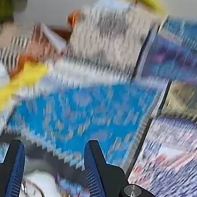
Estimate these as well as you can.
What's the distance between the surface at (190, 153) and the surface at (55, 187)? Around 198 mm.
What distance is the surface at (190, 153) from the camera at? Roughly 316 mm from the viewpoint.
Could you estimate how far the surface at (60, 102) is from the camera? It's about 407 mm away.
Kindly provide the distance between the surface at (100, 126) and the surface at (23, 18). Close to 1670 mm.
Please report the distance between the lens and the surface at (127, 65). 620 mm from the camera.
